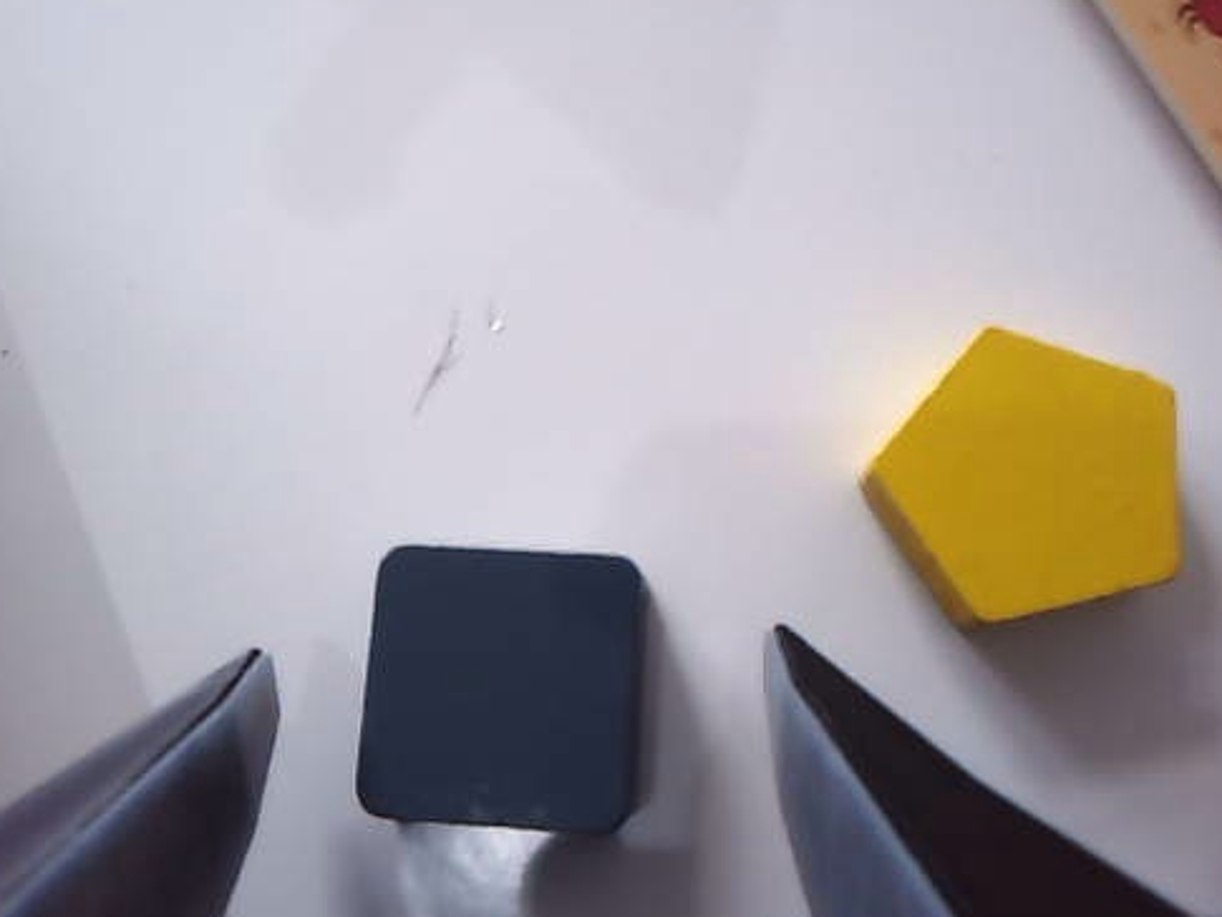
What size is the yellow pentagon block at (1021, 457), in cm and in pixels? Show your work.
Physical span ≈ 3.4 cm
Endpoints: (993, 329), (1055, 607)
Apparent span = √((1055 − 993)² + (607 − 329)²) = 285 px
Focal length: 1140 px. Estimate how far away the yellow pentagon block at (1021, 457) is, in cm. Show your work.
Depth = focal length × physical span ÷ apparent span = 1140 × 3.4 ÷ 285 = 13.6 cm
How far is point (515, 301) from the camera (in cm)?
16.8
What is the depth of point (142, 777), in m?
0.090
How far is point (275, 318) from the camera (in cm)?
17.1
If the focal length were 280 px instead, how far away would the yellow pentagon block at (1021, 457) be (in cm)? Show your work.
Depth = focal length × physical span ÷ apparent span = 280 × 3.4 ÷ 285 = 3.3 cm
